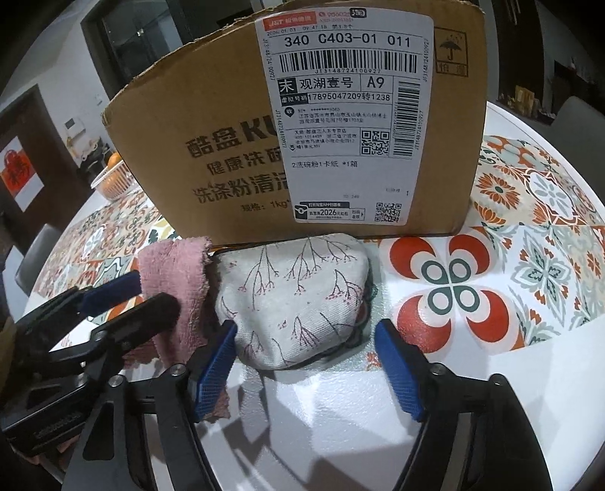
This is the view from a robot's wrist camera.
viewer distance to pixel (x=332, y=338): 103 millimetres.
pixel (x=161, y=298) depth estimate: 104 millimetres.
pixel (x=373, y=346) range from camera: 117 millimetres.
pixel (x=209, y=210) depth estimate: 154 millimetres.
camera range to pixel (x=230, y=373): 124 millimetres.
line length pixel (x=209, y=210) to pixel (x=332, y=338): 119 millimetres.
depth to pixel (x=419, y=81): 70 millimetres.
